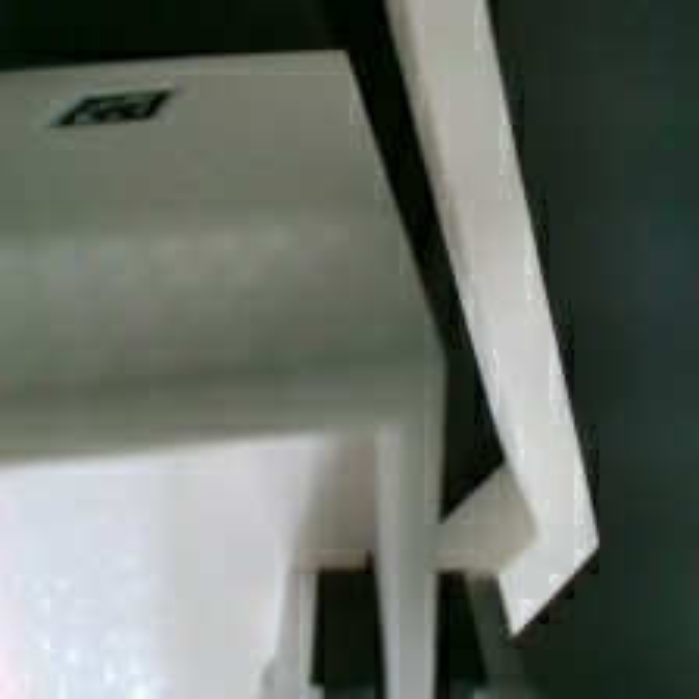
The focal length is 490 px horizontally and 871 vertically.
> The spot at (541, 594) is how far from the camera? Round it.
Approx. 19 cm.
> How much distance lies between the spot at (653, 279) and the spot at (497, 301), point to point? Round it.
Approx. 9 cm.
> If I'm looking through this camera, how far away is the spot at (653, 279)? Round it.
Approx. 20 cm.
